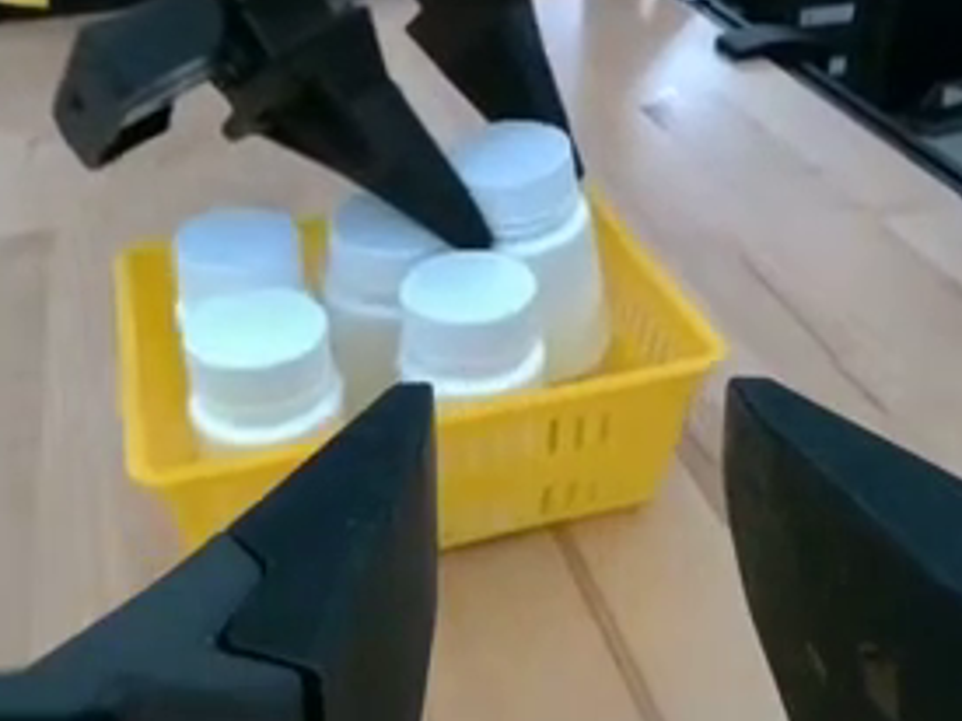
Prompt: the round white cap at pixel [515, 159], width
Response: 0.032 metres

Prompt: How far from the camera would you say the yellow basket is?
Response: 0.286 metres

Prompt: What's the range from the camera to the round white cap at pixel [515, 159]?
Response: 0.312 metres

